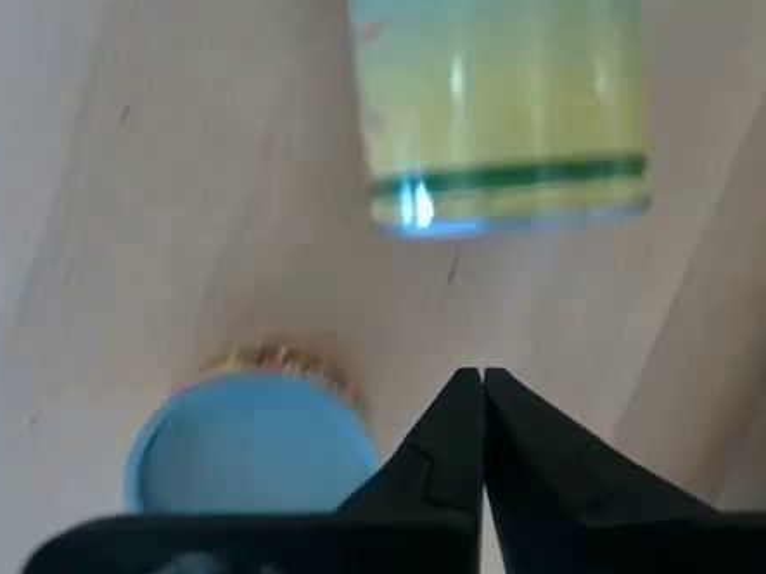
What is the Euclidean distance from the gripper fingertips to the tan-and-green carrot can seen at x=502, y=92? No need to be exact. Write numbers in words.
Two inches.
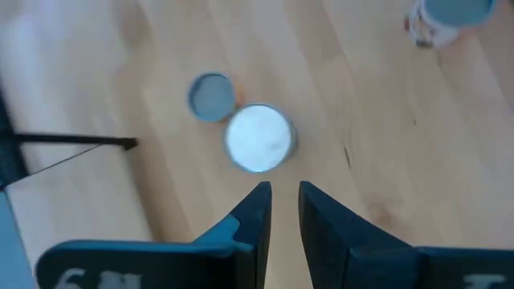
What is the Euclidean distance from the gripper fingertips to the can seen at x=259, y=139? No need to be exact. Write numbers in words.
Six inches.
